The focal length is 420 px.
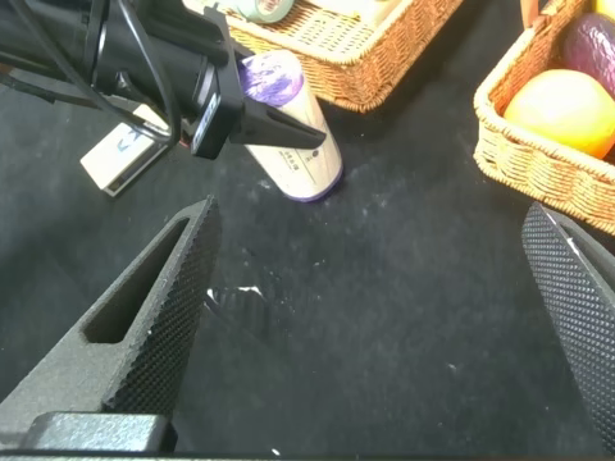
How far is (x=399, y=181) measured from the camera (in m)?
0.356

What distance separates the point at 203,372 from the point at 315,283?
11.6cm

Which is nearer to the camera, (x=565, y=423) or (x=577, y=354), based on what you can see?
(x=577, y=354)

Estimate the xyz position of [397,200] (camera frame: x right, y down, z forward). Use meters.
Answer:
(0.077, -0.025, 0.348)

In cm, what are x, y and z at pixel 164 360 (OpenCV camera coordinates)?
(-3.0, 2.8, 9.1)

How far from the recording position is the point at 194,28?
0.259 meters

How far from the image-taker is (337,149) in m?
0.363

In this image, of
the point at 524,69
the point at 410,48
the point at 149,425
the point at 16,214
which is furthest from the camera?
the point at 16,214

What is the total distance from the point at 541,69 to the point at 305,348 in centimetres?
29.2

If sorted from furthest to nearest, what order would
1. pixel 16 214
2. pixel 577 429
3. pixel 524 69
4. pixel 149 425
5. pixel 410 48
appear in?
pixel 16 214 > pixel 410 48 > pixel 524 69 > pixel 577 429 > pixel 149 425

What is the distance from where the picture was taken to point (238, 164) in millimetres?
429

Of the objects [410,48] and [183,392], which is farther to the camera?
[410,48]

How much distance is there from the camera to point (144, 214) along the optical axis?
44.4 centimetres

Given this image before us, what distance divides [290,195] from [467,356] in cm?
19.8

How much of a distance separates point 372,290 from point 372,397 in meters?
0.079

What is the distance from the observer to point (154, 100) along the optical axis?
25.8 centimetres

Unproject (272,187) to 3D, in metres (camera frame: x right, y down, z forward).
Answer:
(-0.032, -0.041, 0.401)

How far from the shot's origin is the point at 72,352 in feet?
0.265

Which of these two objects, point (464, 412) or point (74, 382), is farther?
point (464, 412)

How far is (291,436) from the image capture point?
298mm

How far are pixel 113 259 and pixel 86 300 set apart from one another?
46 mm

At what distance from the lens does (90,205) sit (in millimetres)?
479

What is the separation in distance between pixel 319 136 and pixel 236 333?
173mm
